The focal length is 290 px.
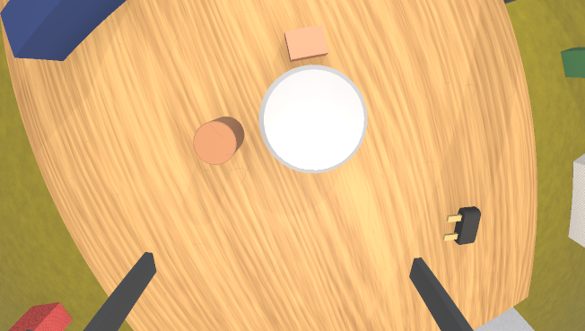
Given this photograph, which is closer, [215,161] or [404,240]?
[215,161]

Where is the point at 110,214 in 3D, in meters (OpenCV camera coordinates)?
(-0.195, 0.053, 0.266)

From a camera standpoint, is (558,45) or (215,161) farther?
(558,45)

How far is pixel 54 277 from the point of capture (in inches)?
42.77

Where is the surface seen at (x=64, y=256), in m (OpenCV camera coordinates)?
(-1.113, 0.450, 1.055)

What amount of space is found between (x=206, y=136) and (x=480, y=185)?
282 mm

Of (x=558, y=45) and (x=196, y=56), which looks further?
(x=558, y=45)

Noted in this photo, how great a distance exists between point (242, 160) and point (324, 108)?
89mm

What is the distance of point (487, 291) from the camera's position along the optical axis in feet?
1.024

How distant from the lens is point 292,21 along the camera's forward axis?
229 millimetres

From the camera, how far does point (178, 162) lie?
0.255m

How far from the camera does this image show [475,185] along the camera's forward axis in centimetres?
27.2

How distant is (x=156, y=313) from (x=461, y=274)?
1.254 ft

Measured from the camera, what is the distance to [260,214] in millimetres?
270

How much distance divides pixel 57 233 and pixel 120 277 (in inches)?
46.49

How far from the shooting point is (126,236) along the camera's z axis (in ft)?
0.893

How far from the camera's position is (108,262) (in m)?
0.280
